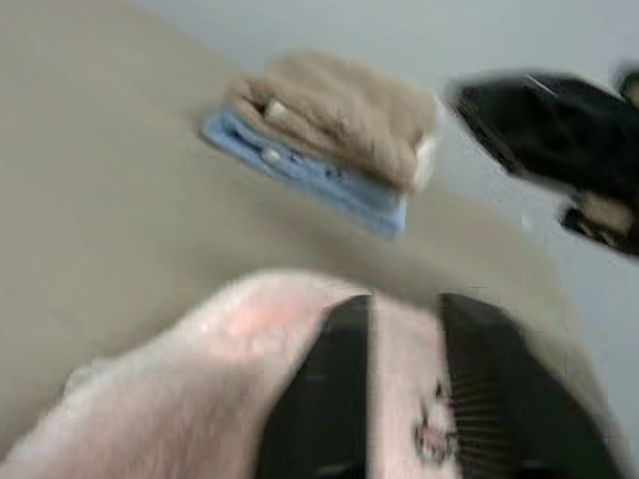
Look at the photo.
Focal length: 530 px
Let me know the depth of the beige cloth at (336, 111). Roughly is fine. around 38 centimetres
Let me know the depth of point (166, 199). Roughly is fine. around 30 centimetres
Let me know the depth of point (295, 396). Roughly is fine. around 7 centimetres
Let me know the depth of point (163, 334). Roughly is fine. around 21 centimetres
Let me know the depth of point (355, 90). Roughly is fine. around 40 centimetres
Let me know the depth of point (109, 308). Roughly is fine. around 21 centimetres
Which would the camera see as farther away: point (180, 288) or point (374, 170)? point (374, 170)
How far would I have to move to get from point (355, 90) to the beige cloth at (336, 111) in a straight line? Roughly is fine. around 4 centimetres
